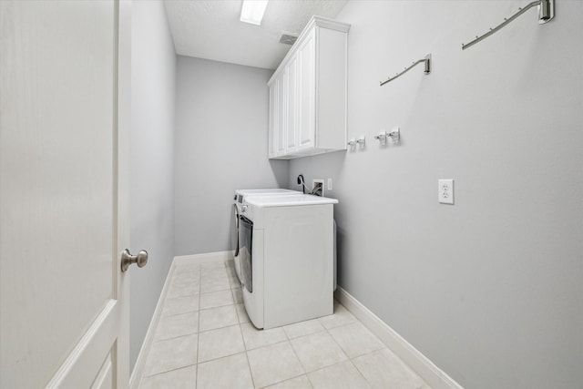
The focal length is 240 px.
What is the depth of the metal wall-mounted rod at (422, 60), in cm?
133.2
